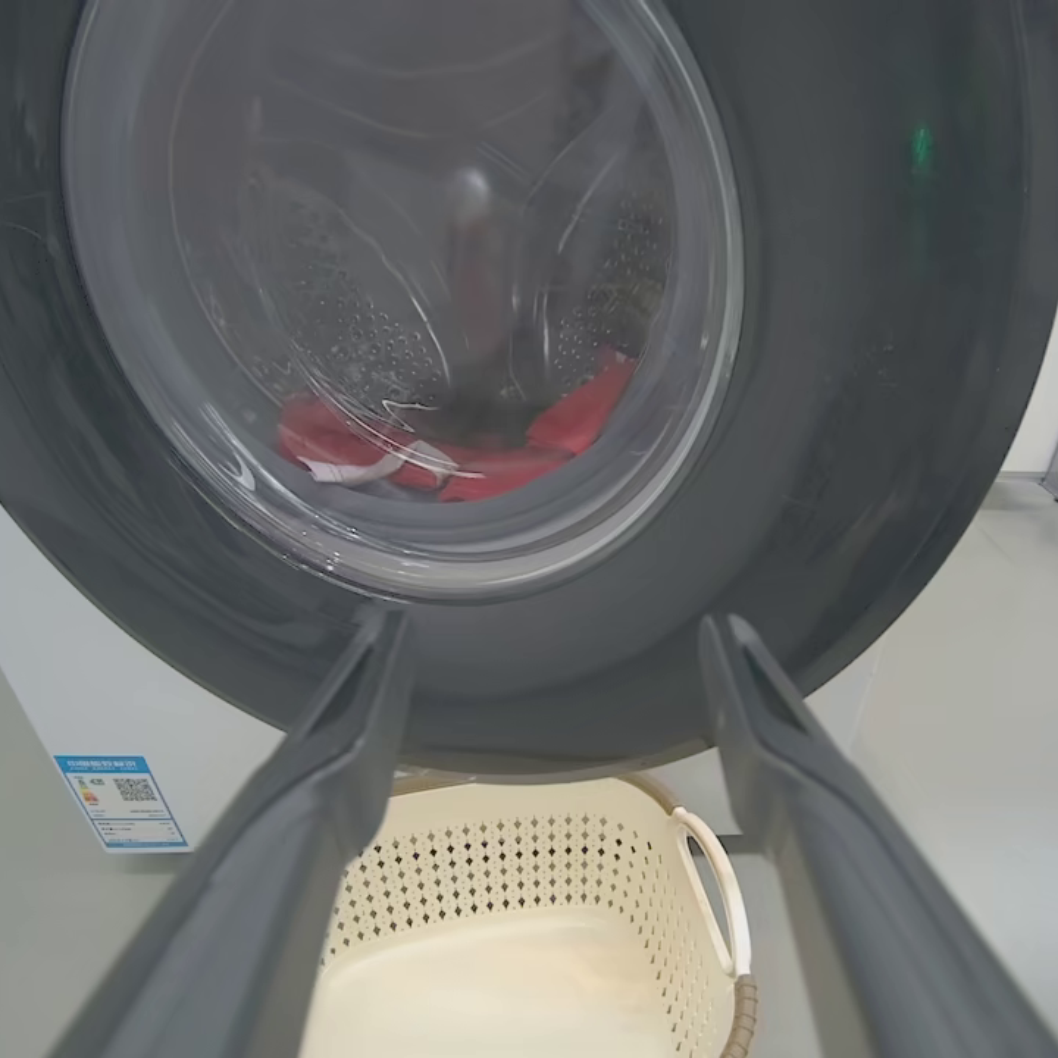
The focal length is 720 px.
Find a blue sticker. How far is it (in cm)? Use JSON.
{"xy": [125, 801], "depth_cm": 53.0}
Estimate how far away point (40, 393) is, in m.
0.32
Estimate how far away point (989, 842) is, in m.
0.58
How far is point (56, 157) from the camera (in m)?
0.28
